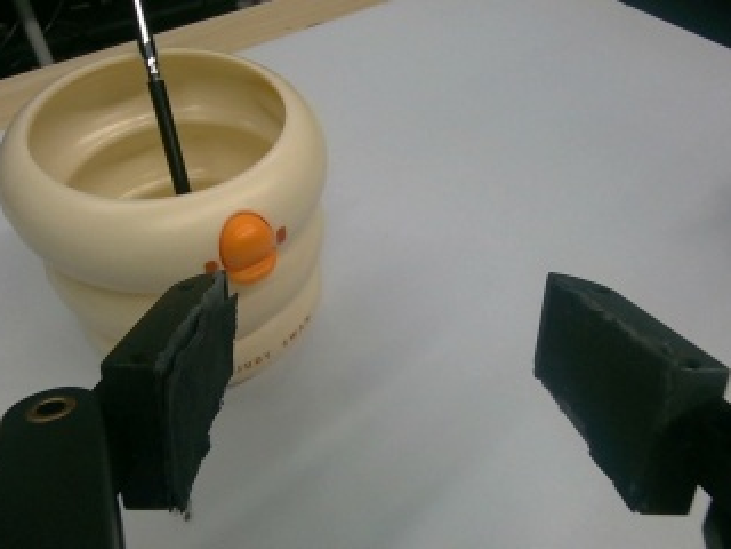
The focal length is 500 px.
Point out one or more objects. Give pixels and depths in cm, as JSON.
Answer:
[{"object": "thin black stick", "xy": [163, 104], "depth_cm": 17.5}]

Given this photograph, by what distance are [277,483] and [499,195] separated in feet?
0.662

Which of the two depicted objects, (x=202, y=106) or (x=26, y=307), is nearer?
(x=202, y=106)

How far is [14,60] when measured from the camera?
4.684 feet

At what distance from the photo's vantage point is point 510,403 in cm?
21.6

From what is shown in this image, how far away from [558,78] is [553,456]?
297 mm

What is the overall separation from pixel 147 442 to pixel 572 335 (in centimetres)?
7.2

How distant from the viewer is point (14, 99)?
34.7 cm

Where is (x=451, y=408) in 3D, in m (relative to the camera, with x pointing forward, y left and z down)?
(0.212, -0.036, 0.057)

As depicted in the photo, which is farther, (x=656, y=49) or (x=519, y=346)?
(x=656, y=49)

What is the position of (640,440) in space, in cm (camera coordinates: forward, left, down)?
(7.5, -4.1, 2.4)

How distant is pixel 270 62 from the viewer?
14.44 inches

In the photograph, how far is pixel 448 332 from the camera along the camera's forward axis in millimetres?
234

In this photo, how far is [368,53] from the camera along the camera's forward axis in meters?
0.386

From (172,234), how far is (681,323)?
0.243 m

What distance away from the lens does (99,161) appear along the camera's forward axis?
19.4 cm

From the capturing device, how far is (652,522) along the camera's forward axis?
0.631ft

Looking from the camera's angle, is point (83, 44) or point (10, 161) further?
point (83, 44)
